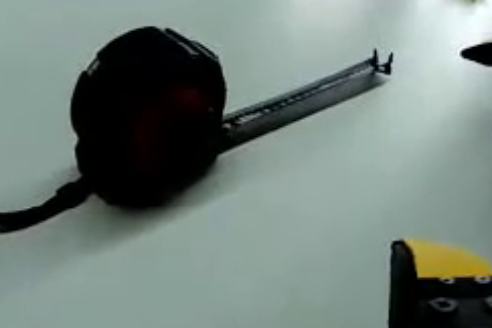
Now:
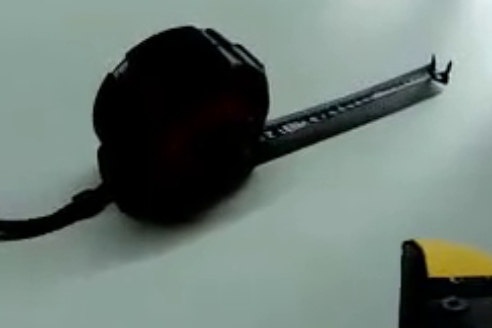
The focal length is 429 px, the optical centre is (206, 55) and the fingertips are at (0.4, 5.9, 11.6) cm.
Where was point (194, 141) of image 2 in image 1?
[163, 127]
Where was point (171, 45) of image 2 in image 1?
[136, 42]
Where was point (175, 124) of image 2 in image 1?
[146, 110]
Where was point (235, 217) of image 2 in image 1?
[206, 200]
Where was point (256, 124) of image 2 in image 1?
[216, 114]
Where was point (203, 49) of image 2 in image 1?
[165, 44]
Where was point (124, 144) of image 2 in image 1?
[100, 137]
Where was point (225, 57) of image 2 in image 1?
[185, 50]
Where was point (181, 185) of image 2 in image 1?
[153, 171]
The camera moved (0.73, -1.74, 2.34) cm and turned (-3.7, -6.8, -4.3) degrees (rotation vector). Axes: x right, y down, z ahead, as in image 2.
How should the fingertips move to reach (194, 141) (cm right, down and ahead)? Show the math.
Same point in image 1: (163, 127)
Lens distortion: small
Corrected for the turn = (163, 127) rotated by (3.7, 6.8, 4.3) degrees = (210, 97)
Parallax in y = 97 − 141 = -44 px
Pixels from centre = 97 − 55 = 42 px
Depth = (focal length × move down − pixels from centre × move ahead) / parallax = (429 × (-1.74) − 42 × 2.34) / (-44) = (-746.46 − 98.28) / (-44) = -844.74 / (-44) = 19.2 cm
Right of the camera = (x − centre x) × depth / focal length = (194 − 206) × 19.2 / 429 = -0.5 cm
Down from the camera = (y − centre y) × depth / focal length = (141 − 55) × 19.2 / 429 = 3.8 cm
Offset = (right, down, depth) − fingertips = (-0.5, 3.8, 19.2) − (0.4, 5.9, 11.6) = (-0.9, -2.1, 7.6) cm
Is that point where the fingertips would close? no
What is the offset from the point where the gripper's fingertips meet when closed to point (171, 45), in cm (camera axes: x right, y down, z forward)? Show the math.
Same point in image 1: (136, 42)
Lens distortion: small
Corrected for the turn = (136, 42) rotated by (3.7, 6.8, 4.3) degrees = (189, 11)
Parallax in y = 11 − 45 = -34 px
Pixels from centre = 11 − 55 = -44 px
Depth = (focal length × move down − pixels from centre × move ahead) / parallax = (429 × (-1.74) − (-44) × 2.34) / (-34) = (-746.46 − (-102.96)) / (-34) = -643.5 / (-34) = 18.9 cm
Right of the camera = (x − centre x) × depth / focal length = (171 − 206) × 18.9 / 429 = -1.5 cm
Down from the camera = (y − centre y) × depth / focal length = (45 − 55) × 18.9 / 429 = -0.4 cm
Offset = (right, down, depth) − fingertips = (-1.5, -0.4, 18.9) − (0.4, 5.9, 11.6) = (-1.9, -6.3, 7.3) cm
Is that point where the fingertips would close? no
